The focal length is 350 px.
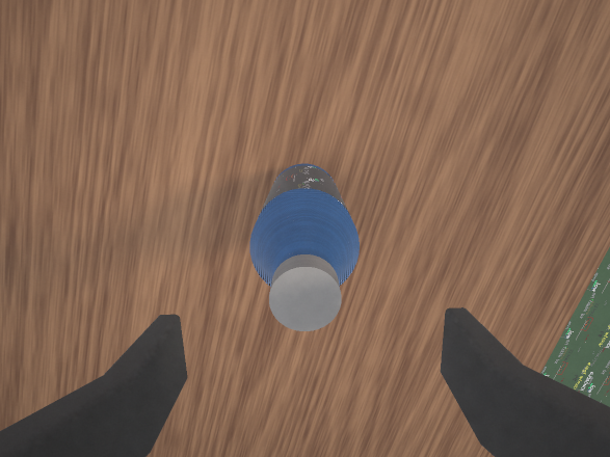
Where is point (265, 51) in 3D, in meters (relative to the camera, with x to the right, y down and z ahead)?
(-0.033, -0.148, 0.288)

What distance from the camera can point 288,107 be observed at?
30.2 cm

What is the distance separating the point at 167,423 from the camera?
16.08 inches

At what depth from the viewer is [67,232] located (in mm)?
337

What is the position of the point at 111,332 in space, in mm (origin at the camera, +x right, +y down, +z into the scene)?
(-202, 109, 371)

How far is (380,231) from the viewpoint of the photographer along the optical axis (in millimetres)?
338

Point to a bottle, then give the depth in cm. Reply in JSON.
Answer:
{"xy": [305, 233], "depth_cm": 16.9}

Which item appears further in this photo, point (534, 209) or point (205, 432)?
point (205, 432)

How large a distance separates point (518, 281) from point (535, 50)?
8.61 inches

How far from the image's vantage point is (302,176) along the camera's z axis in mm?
251

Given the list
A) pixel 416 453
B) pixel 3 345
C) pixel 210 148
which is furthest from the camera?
pixel 416 453

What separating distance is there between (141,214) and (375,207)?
22.1cm

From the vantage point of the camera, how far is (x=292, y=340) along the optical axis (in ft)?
1.231

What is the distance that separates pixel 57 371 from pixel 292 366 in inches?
9.97

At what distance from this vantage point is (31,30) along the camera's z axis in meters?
0.284

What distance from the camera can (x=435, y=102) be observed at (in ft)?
0.987

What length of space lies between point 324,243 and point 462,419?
0.369 metres
